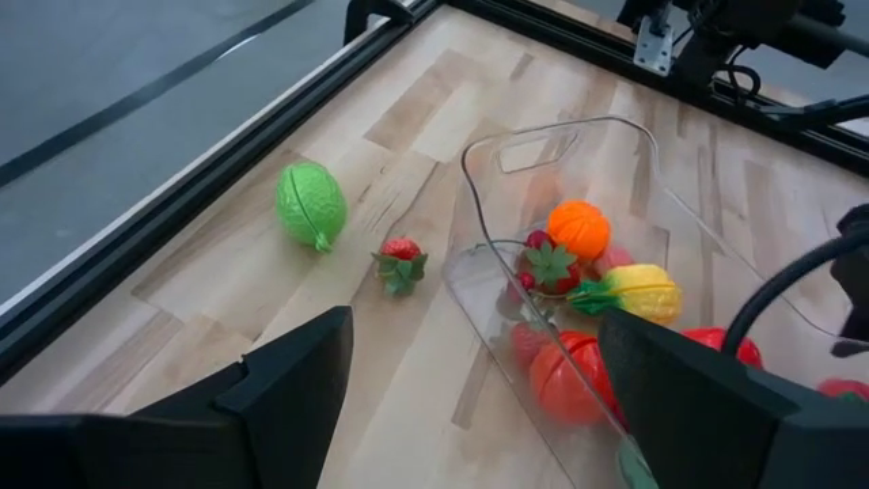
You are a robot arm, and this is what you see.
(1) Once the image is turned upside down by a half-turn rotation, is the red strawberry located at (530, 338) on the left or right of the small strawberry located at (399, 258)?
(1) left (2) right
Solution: (1)
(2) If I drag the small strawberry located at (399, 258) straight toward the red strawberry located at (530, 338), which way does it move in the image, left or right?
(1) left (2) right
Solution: (2)
